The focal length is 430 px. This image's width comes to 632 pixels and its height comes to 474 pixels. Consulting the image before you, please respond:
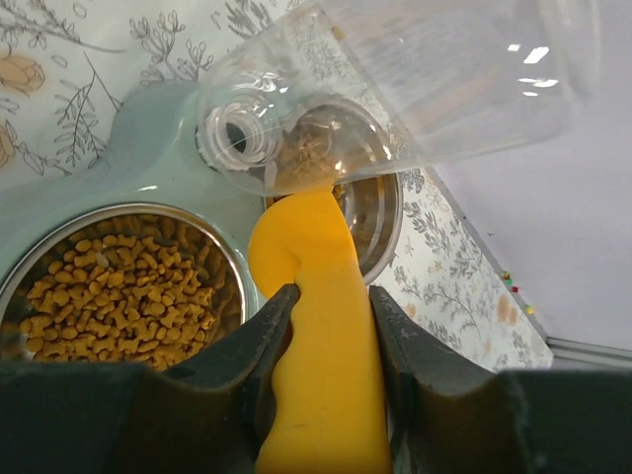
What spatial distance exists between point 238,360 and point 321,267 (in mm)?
62

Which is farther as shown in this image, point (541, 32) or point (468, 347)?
point (468, 347)

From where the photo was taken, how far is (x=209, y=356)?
0.278 feet

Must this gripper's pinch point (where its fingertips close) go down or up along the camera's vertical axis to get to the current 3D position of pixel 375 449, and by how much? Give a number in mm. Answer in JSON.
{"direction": "down", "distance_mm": 17}

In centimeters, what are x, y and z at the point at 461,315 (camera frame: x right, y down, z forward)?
(18.1, 9.7, 51.5)

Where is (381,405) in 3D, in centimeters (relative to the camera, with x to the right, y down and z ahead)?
(1.3, 3.4, 8.4)

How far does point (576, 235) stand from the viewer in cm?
49.1

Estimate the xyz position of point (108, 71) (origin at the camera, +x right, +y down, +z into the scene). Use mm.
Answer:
(-115, -92, 242)

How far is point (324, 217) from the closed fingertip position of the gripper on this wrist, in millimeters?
32

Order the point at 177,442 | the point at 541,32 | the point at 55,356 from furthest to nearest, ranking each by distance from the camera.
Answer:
the point at 541,32 > the point at 55,356 > the point at 177,442

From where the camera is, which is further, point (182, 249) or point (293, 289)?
point (182, 249)

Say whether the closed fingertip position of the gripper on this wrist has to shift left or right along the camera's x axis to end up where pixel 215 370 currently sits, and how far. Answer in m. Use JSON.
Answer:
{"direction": "left", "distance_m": 0.024}

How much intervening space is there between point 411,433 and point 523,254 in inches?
22.78

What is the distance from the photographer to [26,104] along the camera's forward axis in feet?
0.710

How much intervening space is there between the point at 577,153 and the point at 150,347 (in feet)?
1.289

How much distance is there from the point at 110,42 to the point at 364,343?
232mm

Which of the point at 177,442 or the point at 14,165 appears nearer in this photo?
the point at 177,442

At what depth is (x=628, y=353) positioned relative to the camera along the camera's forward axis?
0.687 meters

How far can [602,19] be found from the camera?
0.278 m

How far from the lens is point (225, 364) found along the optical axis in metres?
0.080

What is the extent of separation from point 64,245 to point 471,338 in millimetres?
474

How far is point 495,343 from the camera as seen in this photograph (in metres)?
0.580

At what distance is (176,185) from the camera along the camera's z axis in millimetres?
213

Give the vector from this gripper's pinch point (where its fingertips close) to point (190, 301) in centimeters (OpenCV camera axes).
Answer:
(-7.5, 1.5, 8.6)

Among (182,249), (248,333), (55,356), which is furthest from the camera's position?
(182,249)

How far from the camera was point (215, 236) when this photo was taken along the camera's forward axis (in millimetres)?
229

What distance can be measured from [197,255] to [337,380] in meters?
0.164
